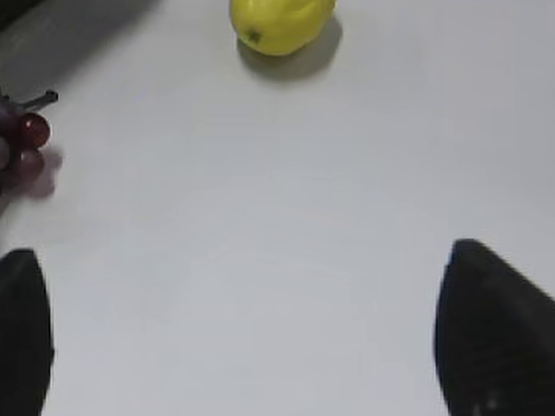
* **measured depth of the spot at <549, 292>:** 0.39 m
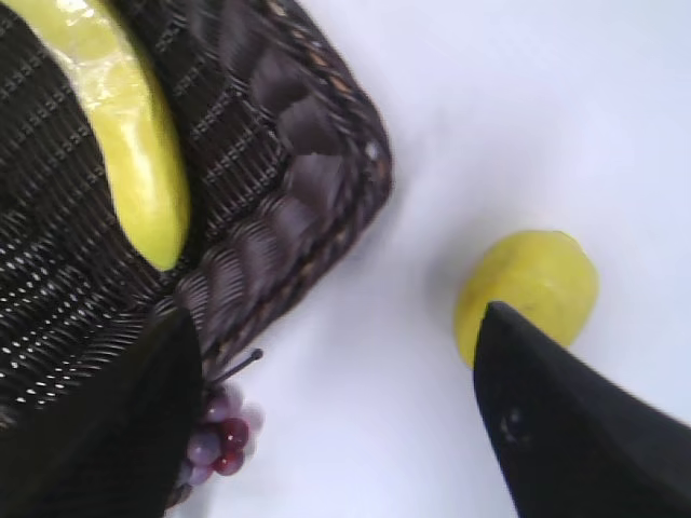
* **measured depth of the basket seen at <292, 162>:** 0.26 m
